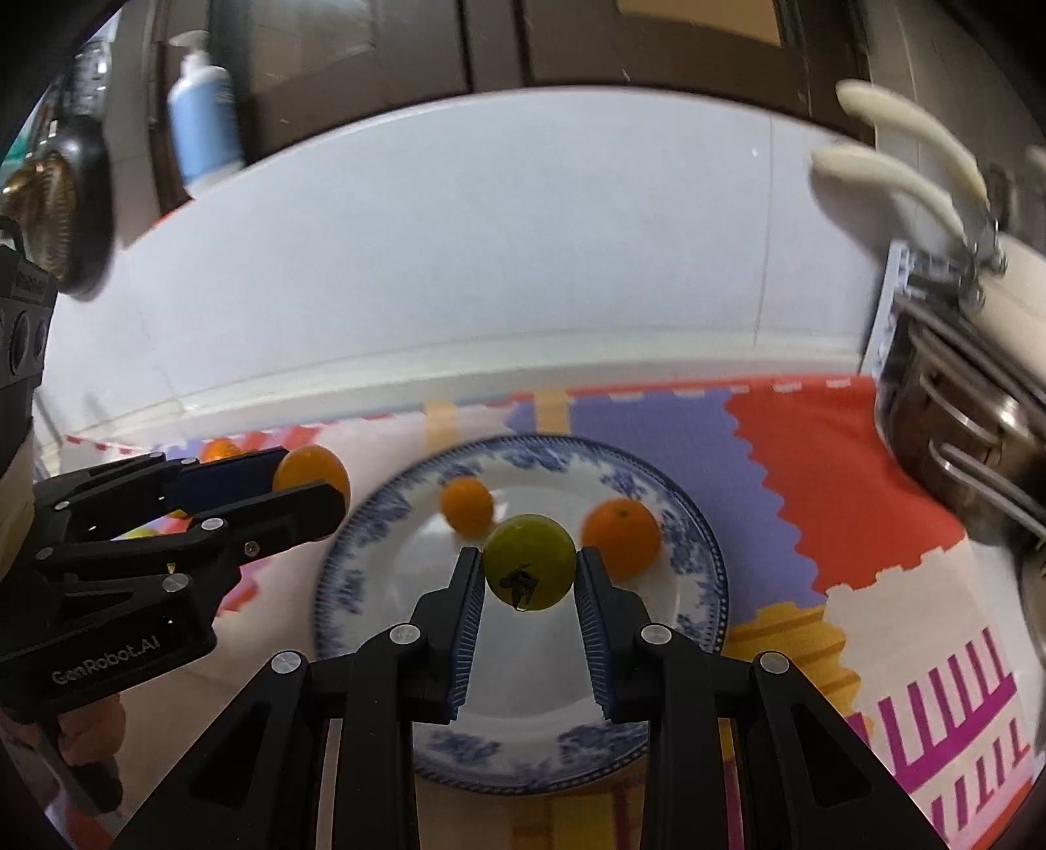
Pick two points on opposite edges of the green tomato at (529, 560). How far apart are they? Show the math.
Physical span ≈ 3.0 cm
Edges: (529, 514), (529, 610)
Span in the image = 610 - 514 = 96 px
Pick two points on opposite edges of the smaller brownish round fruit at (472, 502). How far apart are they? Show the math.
Physical span ≈ 3.0 cm
Edges: (449, 524), (488, 489)
Span in the image = sqrt((488 - 449)^2 + (524 - 489)^2) = 52 px
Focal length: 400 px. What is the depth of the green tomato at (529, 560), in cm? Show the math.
Distance = focal length * physical span / span in the image = 400 * 3.0 / 96 = 12.5 cm
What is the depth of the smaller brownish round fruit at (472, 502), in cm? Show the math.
Distance = focal length * physical span / span in the image = 400 * 3.0 / 52 = 23.1 cm
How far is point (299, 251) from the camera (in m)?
0.245
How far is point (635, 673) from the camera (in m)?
0.068
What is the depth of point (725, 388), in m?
0.299
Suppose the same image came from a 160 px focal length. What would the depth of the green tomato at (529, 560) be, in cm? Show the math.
Distance = focal length * physical span / span in the image = 160 * 3.0 / 96 = 5.0 cm
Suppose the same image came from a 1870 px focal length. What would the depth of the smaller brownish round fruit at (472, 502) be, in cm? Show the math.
Distance = focal length * physical span / span in the image = 1870 * 3.0 / 52 = 107.9 cm
